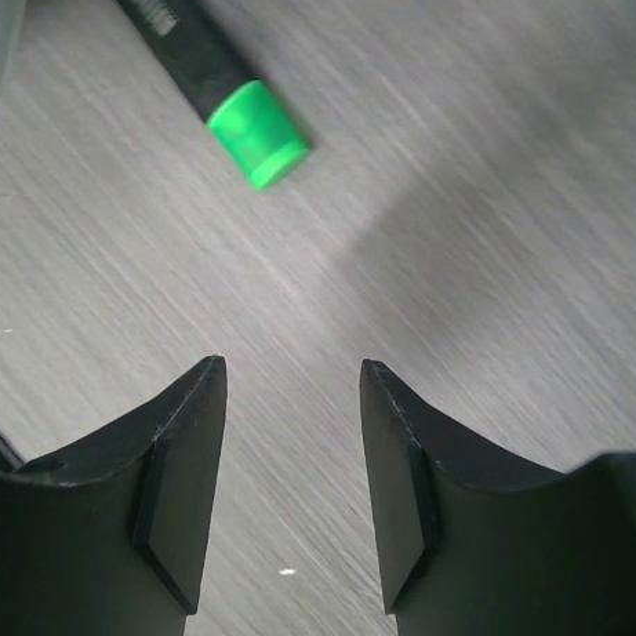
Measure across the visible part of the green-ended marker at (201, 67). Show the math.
Physical span ≈ 2.4 cm
Edge pixels: (178, 85), (230, 46)
Apparent span = √((230 - 178)² + (85 - 46)²) = 65 px
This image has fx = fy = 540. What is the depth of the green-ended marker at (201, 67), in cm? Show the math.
Distance = focal length · physical span / apparent span = 540 · 2.4 / 65 = 19.9 cm
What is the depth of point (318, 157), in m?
0.210
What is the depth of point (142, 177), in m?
0.236
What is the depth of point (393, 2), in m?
0.187
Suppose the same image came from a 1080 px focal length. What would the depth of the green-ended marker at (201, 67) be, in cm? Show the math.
Distance = focal length · physical span / apparent span = 1080 · 2.4 / 65 = 39.9 cm
